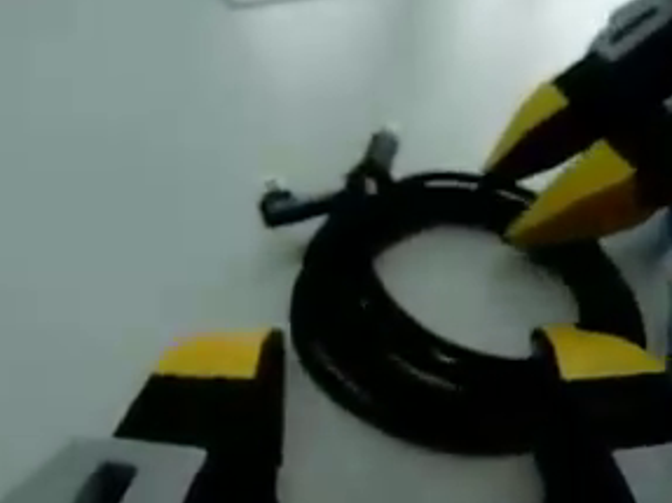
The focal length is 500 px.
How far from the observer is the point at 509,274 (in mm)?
161

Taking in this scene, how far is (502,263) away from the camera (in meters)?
0.16

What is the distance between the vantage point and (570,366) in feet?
0.31

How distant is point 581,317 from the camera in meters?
0.14

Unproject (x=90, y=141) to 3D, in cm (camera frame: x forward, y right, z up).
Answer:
(19.3, -10.7, 4.1)

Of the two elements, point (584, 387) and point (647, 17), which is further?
point (647, 17)

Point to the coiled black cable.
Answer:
[432, 312]

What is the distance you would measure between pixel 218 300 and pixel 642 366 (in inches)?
4.41

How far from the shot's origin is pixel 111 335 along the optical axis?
13.1cm

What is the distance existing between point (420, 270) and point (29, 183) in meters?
0.15

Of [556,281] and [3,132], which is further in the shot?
[3,132]

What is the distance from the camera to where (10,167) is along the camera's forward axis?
174 mm

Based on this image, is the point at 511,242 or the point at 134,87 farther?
the point at 134,87

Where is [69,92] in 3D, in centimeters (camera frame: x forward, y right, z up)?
(21.9, -13.9, 7.1)

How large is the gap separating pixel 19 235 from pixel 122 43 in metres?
0.17

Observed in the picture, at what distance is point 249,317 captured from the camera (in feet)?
0.47

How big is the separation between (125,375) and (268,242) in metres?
0.07

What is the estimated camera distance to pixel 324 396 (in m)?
0.13
